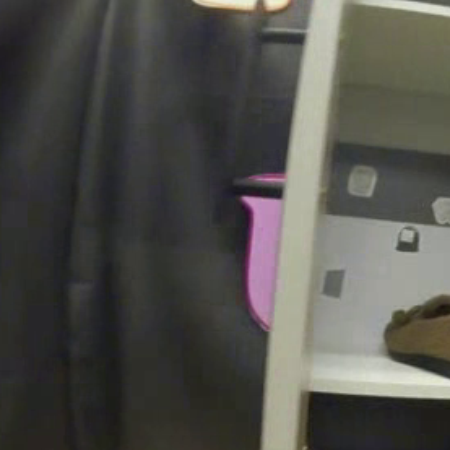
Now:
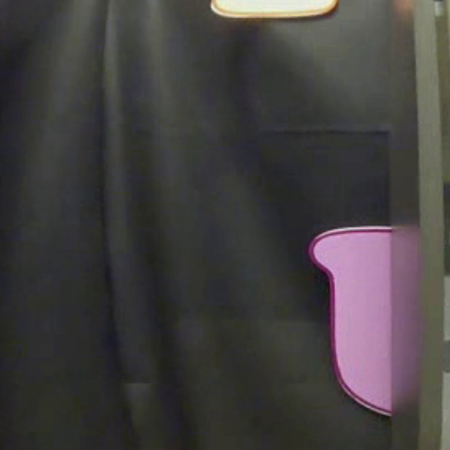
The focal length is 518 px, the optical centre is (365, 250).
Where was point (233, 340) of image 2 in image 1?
[164, 261]
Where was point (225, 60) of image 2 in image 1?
[195, 40]
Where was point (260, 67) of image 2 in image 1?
[221, 47]
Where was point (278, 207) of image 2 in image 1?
[217, 158]
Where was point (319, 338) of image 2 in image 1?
[235, 268]
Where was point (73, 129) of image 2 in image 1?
[70, 77]
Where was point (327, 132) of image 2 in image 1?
[263, 101]
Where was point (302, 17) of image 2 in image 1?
[260, 11]
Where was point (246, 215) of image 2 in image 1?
[190, 160]
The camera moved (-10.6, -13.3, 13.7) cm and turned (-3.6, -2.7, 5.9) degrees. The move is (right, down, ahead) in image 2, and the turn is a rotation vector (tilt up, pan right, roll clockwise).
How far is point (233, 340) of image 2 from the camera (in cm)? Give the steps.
Same point in image 1: (164, 261)
Lens distortion: too large to triangulate
Depth ≈ 65.3 cm
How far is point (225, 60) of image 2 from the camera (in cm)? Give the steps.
Same point in image 1: (195, 40)
Lens distortion: too large to triangulate
Depth ≈ 62.5 cm
